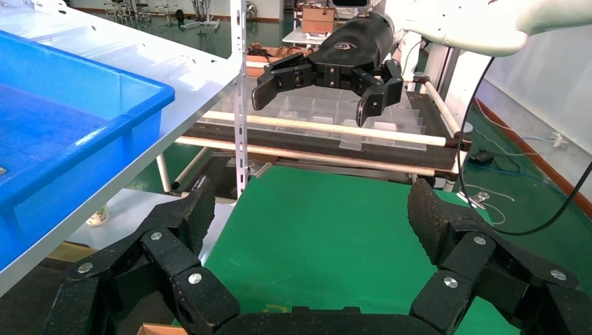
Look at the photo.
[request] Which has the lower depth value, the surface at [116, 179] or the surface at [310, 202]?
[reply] the surface at [116, 179]
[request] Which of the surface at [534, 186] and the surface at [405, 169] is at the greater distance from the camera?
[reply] the surface at [534, 186]
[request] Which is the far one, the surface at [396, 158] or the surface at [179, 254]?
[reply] the surface at [396, 158]
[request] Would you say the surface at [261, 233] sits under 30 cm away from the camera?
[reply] no
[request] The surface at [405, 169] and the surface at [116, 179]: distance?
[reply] about 83.9 cm
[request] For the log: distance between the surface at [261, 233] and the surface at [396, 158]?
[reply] about 54.1 cm
